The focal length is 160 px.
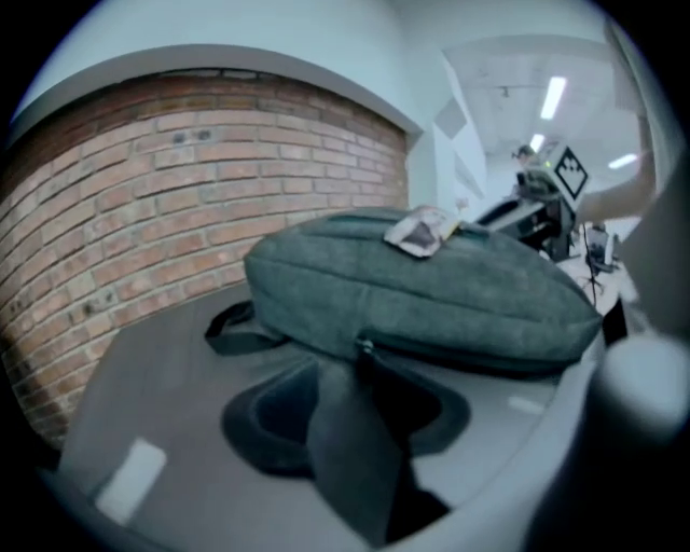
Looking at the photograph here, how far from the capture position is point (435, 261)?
10.5 cm

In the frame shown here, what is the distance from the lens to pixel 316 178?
20.76 inches

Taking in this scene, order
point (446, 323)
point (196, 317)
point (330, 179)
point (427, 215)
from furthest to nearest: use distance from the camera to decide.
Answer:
point (330, 179) > point (196, 317) > point (427, 215) > point (446, 323)

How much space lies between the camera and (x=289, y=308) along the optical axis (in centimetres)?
15.9

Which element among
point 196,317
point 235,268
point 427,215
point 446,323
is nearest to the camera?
point 446,323

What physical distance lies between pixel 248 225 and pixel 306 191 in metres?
0.231

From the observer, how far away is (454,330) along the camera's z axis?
0.293 feet

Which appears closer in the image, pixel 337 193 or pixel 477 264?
pixel 477 264

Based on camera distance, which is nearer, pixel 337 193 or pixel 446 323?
pixel 446 323

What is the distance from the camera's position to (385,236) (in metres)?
0.127

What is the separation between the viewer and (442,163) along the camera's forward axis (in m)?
0.810

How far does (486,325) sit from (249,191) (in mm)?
562

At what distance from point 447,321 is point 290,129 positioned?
0.662 meters

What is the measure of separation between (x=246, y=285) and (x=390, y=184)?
85.1 cm

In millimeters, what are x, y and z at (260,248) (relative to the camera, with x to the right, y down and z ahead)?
(-102, -34, 178)

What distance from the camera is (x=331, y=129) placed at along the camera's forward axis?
50.6cm

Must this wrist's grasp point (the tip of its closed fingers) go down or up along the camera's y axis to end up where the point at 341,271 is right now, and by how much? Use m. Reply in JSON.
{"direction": "up", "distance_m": 0.058}

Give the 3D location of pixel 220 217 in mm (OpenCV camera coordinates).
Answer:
(-343, -165, 365)

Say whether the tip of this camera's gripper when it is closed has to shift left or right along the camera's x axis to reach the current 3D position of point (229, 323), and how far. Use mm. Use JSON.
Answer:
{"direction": "left", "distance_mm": 208}

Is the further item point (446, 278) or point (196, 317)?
point (196, 317)

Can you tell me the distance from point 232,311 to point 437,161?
3.830 feet

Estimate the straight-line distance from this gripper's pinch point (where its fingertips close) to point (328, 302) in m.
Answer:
0.046

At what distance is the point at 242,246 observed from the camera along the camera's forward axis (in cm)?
42.4

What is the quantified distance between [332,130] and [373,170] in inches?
10.81

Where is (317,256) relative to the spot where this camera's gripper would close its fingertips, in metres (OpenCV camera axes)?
(-0.033, -0.072, 0.032)

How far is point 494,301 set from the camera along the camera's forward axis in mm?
82

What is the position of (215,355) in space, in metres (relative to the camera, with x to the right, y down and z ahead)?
(-0.182, 0.109, 0.177)
